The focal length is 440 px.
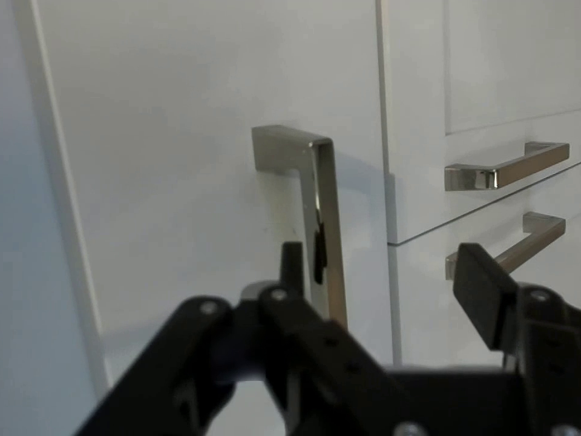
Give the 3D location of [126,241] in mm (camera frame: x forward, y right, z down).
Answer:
(148, -54, 8)

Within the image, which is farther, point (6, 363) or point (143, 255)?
point (143, 255)

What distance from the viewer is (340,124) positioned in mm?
214

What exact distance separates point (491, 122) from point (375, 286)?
6.97 inches

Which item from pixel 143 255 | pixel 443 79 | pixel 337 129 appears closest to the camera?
pixel 143 255

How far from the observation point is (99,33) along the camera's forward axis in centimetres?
13.6

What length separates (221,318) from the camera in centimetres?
11.1

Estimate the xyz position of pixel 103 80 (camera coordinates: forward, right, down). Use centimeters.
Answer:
(13.8, -5.8, -4.2)

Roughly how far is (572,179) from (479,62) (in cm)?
26.1

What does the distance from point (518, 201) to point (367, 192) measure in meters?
0.218

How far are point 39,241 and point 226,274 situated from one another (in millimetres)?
67

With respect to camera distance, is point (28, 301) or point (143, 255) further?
point (143, 255)

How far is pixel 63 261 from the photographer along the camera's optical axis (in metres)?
0.138

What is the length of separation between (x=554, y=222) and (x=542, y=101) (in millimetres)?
117

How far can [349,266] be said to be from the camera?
228 mm

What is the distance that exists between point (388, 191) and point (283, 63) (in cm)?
9.8

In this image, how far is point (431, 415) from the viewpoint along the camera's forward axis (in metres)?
0.077

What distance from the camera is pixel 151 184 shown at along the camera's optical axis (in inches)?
5.99

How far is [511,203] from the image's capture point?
0.371m

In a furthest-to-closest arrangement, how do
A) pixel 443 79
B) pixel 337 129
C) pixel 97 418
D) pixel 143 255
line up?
pixel 443 79 → pixel 337 129 → pixel 143 255 → pixel 97 418

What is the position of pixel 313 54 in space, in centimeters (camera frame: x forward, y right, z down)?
(19.9, 1.0, -7.3)

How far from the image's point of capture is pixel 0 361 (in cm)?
12.5

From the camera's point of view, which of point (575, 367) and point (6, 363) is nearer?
point (575, 367)
